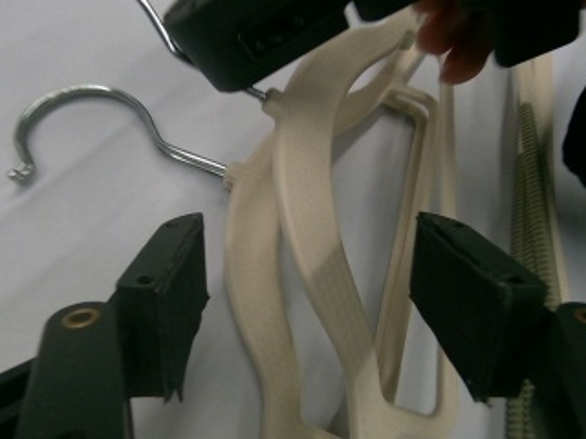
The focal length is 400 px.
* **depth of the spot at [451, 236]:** 8.7 cm.
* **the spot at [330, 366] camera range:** 13.2 cm.
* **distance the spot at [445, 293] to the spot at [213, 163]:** 10.0 cm.
